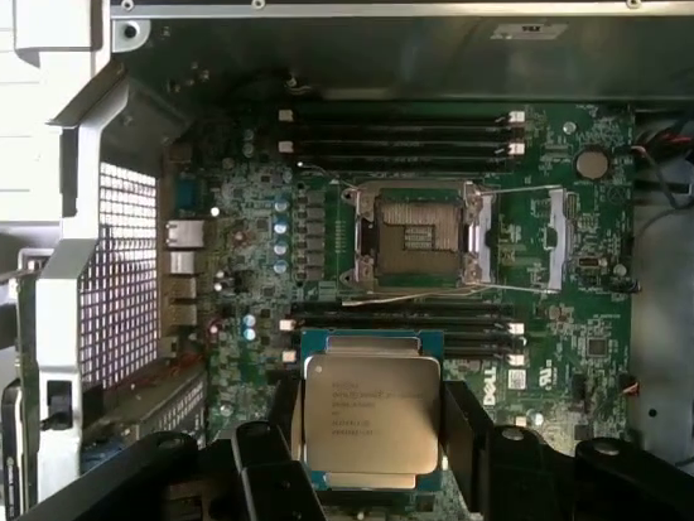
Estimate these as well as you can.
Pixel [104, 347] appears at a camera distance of 0.22 m.
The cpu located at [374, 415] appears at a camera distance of 0.14 m.
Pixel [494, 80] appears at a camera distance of 0.30 m.
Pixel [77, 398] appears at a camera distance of 0.19 m.
